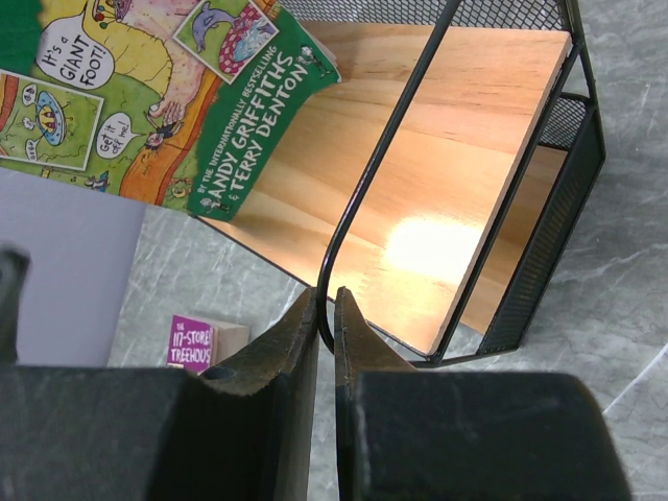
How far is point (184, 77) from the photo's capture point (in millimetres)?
203

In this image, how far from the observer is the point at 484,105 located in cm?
18.5

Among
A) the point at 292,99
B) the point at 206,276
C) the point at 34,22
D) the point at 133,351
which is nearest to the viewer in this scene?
the point at 34,22

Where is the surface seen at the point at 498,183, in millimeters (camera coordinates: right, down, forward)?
(67, -28, 176)

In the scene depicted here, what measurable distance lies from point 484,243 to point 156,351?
22.30 inches

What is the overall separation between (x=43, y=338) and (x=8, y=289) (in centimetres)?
55.7

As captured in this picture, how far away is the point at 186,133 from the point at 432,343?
0.550ft

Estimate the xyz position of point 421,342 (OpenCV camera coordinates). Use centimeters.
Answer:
(3.6, 4.3, 18.6)

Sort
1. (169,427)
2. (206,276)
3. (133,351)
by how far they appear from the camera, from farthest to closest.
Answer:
(133,351) > (206,276) > (169,427)

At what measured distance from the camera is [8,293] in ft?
0.624

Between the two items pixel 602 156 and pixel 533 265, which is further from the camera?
pixel 602 156

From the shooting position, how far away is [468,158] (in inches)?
7.31

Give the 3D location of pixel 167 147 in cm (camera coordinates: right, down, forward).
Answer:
(-9.4, -5.4, 22.0)

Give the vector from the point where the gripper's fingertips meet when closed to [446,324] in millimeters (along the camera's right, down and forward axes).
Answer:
(52, 15, 33)

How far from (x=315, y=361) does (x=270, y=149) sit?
0.184m

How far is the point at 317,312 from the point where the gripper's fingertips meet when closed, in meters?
0.031

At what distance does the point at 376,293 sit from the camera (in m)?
0.204

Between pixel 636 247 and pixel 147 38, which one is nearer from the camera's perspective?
pixel 147 38

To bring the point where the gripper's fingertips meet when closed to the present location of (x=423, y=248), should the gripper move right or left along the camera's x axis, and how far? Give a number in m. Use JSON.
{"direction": "right", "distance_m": 0.043}

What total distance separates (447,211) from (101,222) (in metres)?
0.647

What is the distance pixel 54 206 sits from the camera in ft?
1.998

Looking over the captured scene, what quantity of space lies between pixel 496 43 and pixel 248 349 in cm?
17.6

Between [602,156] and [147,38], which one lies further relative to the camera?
[602,156]

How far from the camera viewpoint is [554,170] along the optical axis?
30.5 centimetres

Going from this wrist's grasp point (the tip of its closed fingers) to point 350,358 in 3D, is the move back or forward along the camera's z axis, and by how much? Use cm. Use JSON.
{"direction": "back", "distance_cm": 6.6}

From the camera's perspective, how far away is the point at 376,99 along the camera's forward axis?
0.222 metres

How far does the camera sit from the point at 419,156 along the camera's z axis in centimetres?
20.1
